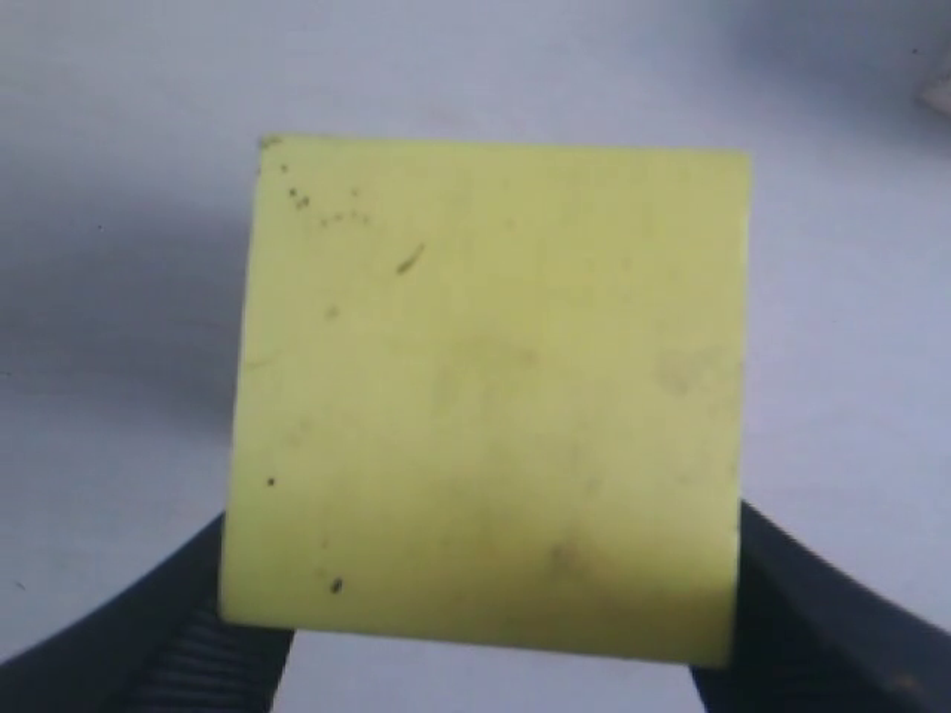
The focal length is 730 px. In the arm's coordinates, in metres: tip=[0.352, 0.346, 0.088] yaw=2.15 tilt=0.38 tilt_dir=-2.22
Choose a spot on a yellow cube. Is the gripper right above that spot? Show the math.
Yellow cube: pixel (485, 395)
Spot straight below the gripper: (518, 438)
Offset right in the image: about 0.003 m
Offset up in the image: about 0.027 m
Image right, in the arm's axes = (cos(yaw), sin(yaw)) = (cos(2.15), sin(2.15)) = (-0.547, 0.837)
Image up, in the arm's axes = (-sin(yaw), cos(yaw)) = (-0.837, -0.547)
Move = offset right * image right + offset up * image up = 0.003 * (-0.547, 0.837) + 0.027 * (-0.837, -0.547) = (-0.024, -0.012) m
Target = tip + move = (0.352, 0.346) + (-0.024, -0.012) = (0.328, 0.334) m
Length of the move = sqrt((-0.024)^2 + (-0.012)^2) = 0.027 m
Lined up (within 0.02 m)? 0.027 >= 0.02, so no
